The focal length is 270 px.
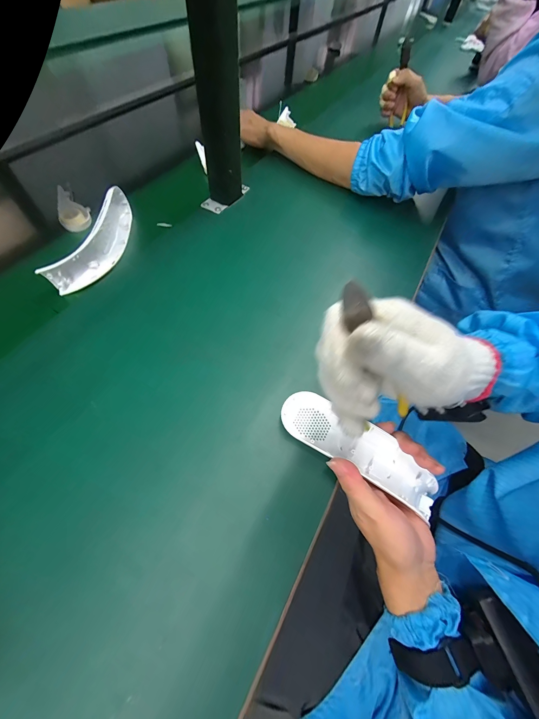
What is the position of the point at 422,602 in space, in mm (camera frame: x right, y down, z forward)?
(131, 208, 227)

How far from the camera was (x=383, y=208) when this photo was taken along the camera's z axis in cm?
50.5

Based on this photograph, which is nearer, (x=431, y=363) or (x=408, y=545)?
(x=431, y=363)

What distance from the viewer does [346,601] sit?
1.189 feet

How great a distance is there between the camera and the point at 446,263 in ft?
2.106

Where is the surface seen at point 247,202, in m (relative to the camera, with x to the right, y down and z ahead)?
(-0.040, -0.289, 0.491)

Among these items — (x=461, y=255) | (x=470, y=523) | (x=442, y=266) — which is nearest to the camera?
(x=470, y=523)

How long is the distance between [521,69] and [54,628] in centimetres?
81.4

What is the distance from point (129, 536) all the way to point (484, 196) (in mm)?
777

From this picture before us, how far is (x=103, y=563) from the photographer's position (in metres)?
0.267

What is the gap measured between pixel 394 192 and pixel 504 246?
0.273 meters

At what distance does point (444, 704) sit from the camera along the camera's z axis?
0.667ft

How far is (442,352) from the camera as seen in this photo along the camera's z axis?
0.171m

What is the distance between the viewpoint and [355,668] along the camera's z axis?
329 millimetres

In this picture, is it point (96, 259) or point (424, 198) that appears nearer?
point (96, 259)

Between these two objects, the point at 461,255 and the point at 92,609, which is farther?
the point at 461,255

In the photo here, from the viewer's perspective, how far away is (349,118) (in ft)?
2.538

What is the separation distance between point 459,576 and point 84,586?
0.366 metres

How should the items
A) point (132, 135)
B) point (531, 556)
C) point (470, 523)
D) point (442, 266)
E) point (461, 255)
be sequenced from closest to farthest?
point (531, 556) < point (470, 523) < point (461, 255) < point (442, 266) < point (132, 135)

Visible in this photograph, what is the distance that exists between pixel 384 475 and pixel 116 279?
0.448 m

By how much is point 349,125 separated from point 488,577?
3.444 feet

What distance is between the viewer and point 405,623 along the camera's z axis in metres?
0.222

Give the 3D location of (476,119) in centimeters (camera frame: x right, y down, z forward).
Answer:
(29.9, -34.6, 38.2)
